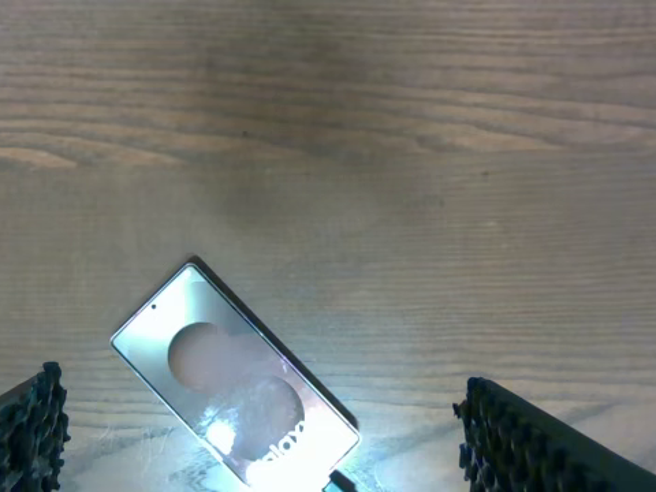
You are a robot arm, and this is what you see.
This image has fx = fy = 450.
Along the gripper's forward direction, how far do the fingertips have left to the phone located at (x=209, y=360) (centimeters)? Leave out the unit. 16.6
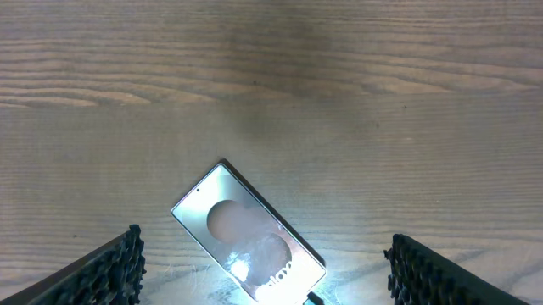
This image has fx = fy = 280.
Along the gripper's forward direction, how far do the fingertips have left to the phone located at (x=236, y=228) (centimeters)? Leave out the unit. 16.2
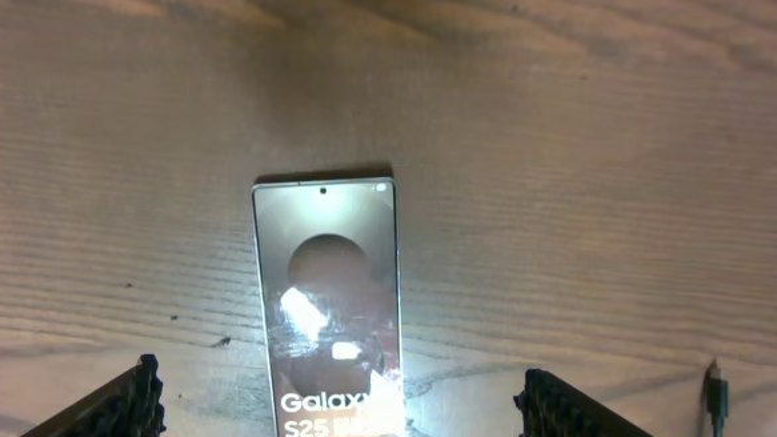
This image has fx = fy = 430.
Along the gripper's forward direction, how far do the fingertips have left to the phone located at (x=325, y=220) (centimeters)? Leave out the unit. 14.4
